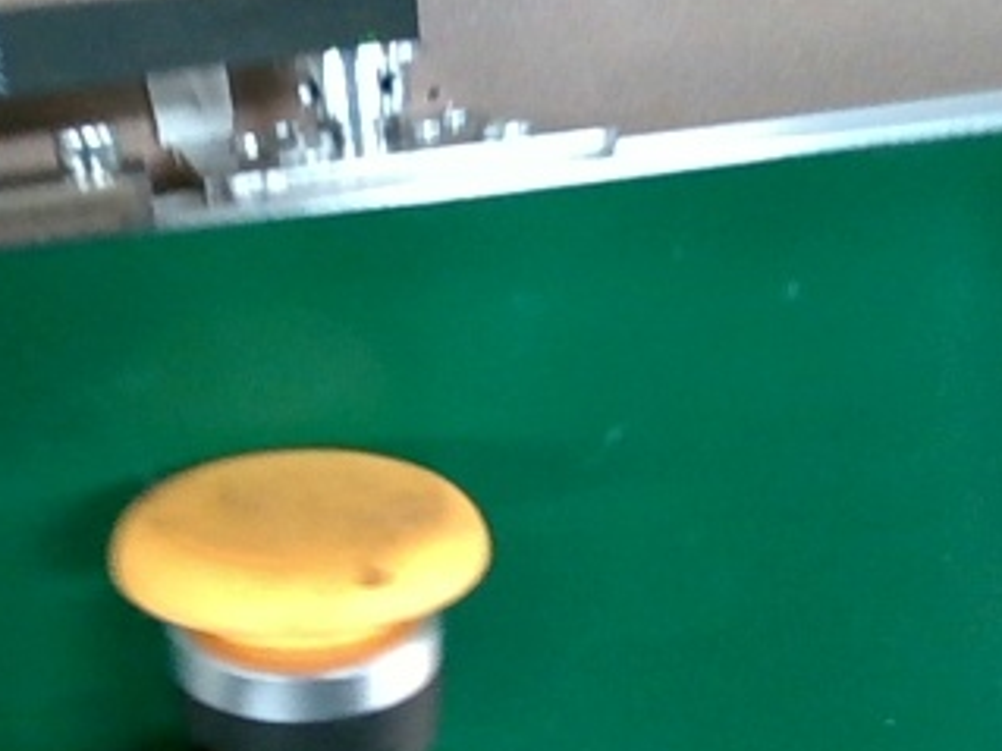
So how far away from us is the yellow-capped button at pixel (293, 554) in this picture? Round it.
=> The camera is separated from the yellow-capped button at pixel (293, 554) by 13 centimeters.
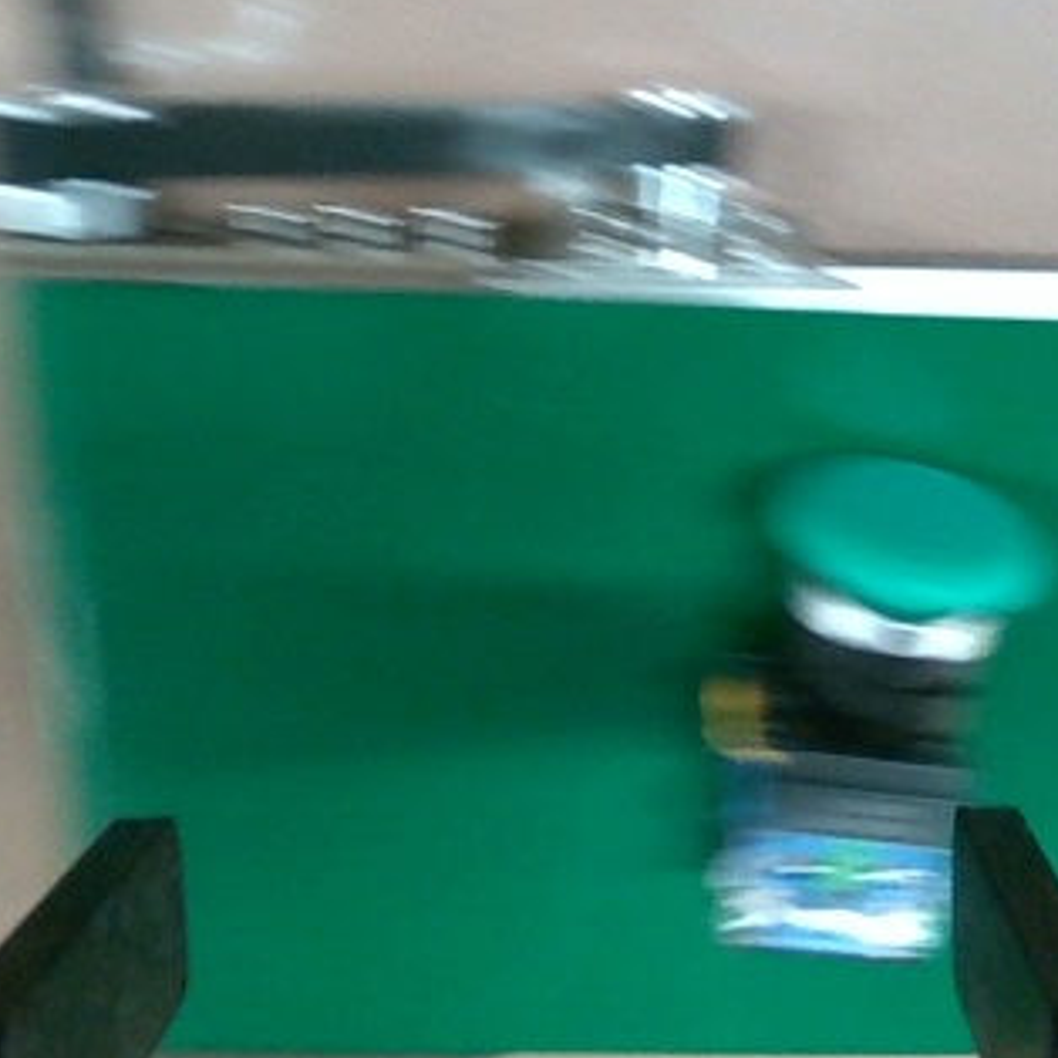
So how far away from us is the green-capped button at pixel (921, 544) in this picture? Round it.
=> The camera is separated from the green-capped button at pixel (921, 544) by 21 centimeters.
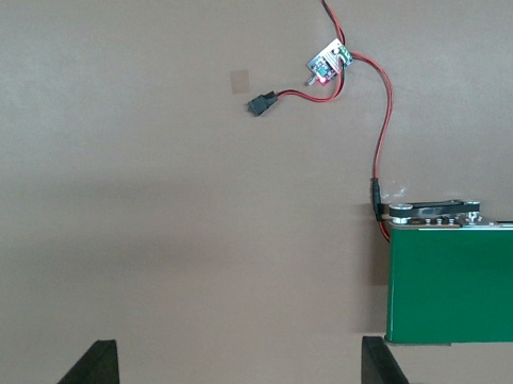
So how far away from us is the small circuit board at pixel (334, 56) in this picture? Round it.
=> The camera is separated from the small circuit board at pixel (334, 56) by 52 centimeters.
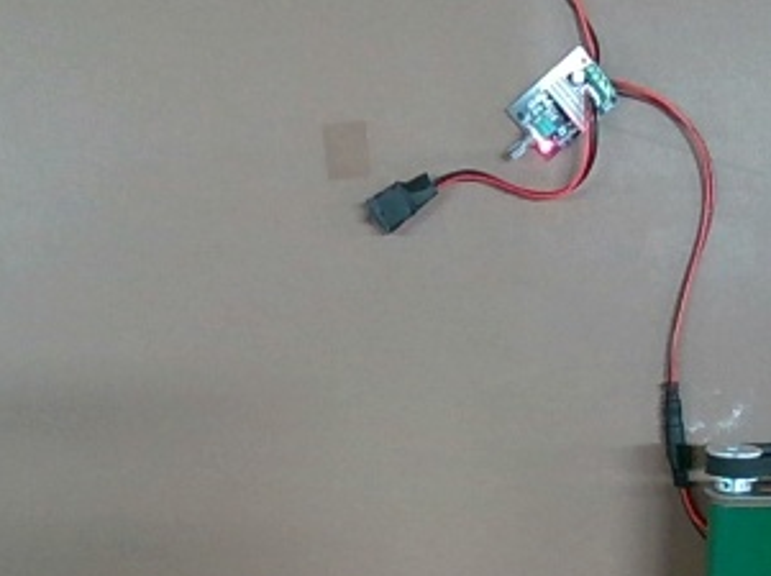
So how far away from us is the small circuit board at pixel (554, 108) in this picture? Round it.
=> The camera is separated from the small circuit board at pixel (554, 108) by 52 centimeters.
